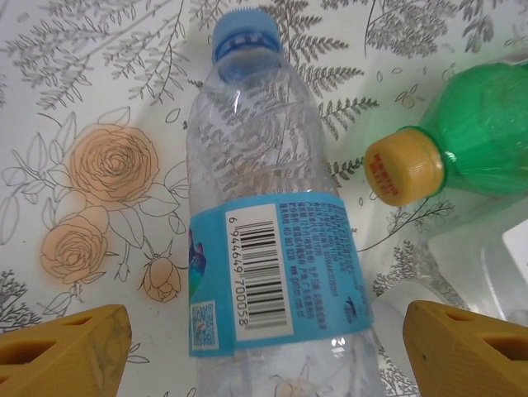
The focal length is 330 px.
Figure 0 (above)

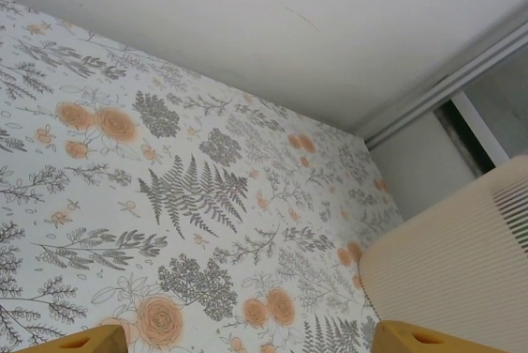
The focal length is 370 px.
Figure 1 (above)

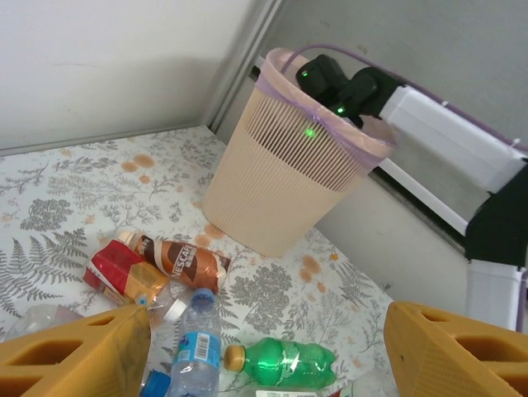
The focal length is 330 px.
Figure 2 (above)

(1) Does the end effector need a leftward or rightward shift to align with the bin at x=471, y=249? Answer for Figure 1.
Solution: Right
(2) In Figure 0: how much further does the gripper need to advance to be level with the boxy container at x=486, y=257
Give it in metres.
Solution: 0.042 meters
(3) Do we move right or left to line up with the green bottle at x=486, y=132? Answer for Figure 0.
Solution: Right
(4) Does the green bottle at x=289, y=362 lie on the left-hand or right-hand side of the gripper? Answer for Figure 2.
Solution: Right
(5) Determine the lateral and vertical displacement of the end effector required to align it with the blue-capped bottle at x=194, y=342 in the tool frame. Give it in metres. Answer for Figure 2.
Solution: Left 0.078 meters and down 0.226 meters
